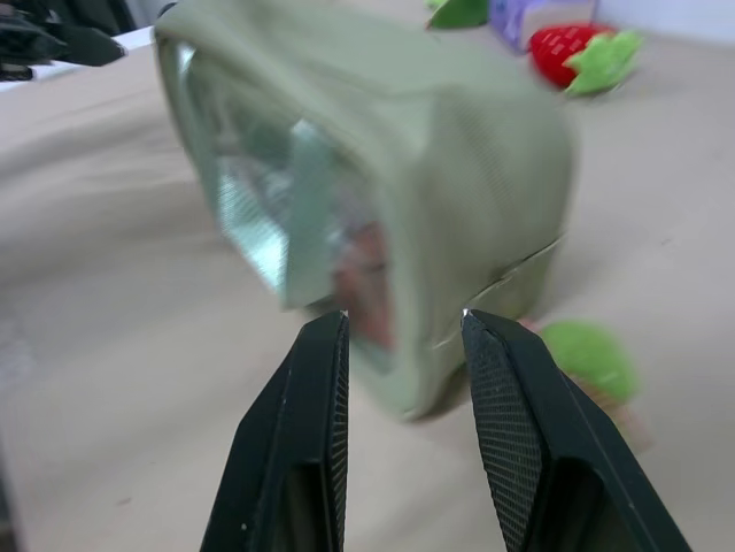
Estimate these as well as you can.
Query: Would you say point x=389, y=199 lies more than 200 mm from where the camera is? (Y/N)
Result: N
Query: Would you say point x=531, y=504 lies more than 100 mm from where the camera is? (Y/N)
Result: N
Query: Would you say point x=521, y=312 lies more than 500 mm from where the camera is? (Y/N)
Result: N
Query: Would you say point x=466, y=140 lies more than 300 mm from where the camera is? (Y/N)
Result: N
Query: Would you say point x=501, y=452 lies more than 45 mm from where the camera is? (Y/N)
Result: Y
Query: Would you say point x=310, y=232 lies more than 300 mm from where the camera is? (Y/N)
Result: N
